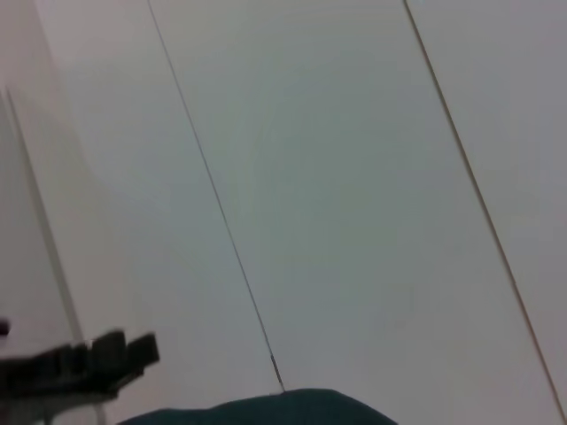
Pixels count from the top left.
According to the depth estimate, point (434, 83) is 45.3 centimeters from the camera.
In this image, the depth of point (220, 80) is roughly 65.6 centimeters.
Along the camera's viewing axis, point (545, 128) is 40.0 centimeters out.
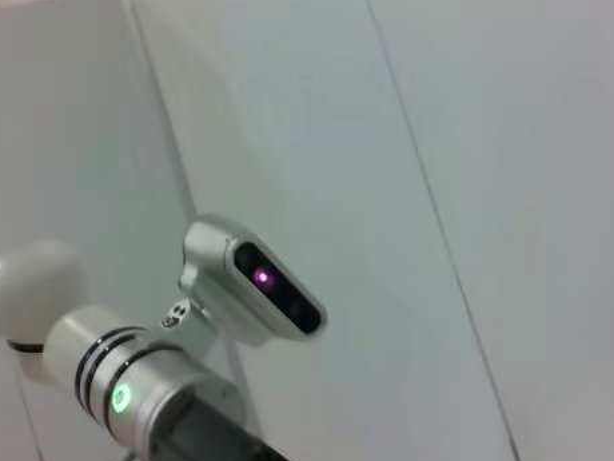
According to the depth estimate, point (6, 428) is 147.0 centimeters from the camera.
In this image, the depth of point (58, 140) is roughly 156.2 centimeters.
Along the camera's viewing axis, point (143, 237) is 157.6 centimeters out.
